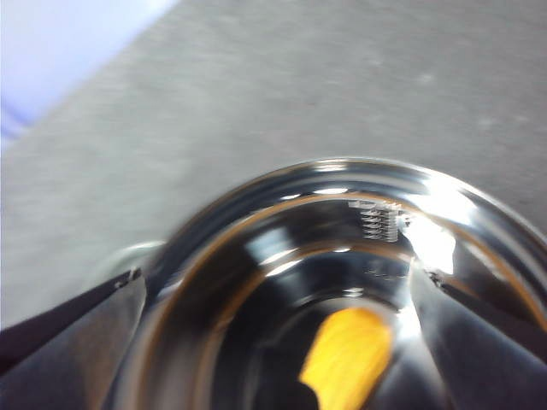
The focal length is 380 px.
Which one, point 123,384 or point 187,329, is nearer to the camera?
point 123,384

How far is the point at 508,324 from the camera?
94 mm

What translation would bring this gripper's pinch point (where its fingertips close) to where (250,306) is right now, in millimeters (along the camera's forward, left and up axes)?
(129, 20, -44)

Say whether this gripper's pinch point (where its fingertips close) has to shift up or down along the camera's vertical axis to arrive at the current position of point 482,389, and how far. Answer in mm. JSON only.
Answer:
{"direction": "down", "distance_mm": 20}

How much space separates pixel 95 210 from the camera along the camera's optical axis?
1.410 ft

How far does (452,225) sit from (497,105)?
0.23m

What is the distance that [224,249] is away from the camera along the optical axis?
23.3cm

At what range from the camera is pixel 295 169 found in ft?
0.72

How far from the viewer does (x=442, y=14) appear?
0.44 m

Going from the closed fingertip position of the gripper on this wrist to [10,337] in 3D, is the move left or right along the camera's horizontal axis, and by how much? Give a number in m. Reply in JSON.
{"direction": "left", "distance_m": 0.057}

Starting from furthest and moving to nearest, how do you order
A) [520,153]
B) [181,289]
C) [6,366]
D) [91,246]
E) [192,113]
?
1. [192,113]
2. [91,246]
3. [520,153]
4. [181,289]
5. [6,366]

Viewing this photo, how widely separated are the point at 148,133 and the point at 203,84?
0.09 meters

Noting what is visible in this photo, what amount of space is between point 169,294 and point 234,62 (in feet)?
1.17

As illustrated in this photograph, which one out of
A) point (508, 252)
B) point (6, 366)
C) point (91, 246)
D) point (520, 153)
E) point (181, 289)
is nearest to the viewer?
point (6, 366)

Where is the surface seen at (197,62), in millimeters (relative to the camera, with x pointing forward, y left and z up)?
(510, 110, 186)

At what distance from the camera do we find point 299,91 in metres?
0.44

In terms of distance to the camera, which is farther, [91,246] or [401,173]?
[91,246]

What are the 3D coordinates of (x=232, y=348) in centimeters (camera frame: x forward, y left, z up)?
(25.9, 3.2, -9.7)

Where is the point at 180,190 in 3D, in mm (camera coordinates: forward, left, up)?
(411, 106, 14)

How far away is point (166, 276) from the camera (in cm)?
21.6

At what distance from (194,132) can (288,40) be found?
0.553 ft

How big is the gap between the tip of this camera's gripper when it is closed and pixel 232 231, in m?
0.10

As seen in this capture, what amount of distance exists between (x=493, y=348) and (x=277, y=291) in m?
0.19

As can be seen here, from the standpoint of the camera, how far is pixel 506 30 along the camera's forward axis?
0.41 metres

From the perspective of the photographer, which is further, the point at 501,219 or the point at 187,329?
the point at 187,329

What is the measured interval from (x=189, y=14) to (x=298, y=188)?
0.46m

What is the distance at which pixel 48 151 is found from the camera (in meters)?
0.50
